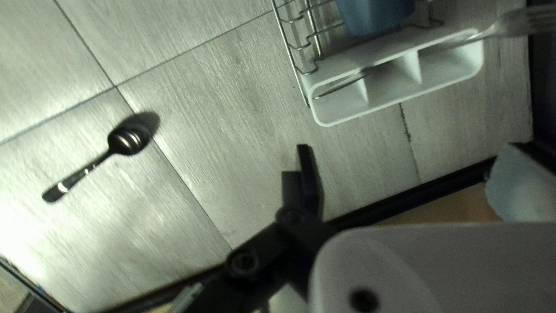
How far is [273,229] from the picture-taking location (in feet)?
0.363

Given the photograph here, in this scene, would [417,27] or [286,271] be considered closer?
[286,271]

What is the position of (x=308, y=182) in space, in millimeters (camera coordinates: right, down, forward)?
(13, 10, 121)

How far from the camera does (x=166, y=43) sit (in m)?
0.347

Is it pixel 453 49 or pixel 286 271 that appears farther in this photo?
pixel 453 49

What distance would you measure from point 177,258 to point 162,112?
24.9cm

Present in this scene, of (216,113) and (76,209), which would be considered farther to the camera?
(76,209)

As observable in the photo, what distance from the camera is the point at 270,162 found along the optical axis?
0.429 m

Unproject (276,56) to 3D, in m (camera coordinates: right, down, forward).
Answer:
(0.002, -0.114, 0.361)

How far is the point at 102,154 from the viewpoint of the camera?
1.330 feet

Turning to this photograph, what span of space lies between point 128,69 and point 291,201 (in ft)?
1.032

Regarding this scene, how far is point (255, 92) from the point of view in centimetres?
38.0

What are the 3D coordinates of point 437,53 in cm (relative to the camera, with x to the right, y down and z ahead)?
(16.3, -10.2, 31.3)

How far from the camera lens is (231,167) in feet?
1.404

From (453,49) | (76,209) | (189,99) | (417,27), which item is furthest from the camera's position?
(76,209)

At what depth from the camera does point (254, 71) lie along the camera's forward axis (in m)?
0.368

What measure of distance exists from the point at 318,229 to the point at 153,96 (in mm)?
329

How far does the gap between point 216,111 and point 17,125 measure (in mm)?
241

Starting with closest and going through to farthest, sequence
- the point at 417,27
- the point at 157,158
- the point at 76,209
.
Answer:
1. the point at 417,27
2. the point at 157,158
3. the point at 76,209

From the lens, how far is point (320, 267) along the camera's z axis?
0.255 ft

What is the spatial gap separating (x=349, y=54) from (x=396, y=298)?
299 millimetres

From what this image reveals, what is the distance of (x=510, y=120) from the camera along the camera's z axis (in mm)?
425

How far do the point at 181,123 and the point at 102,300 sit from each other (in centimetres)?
36.3
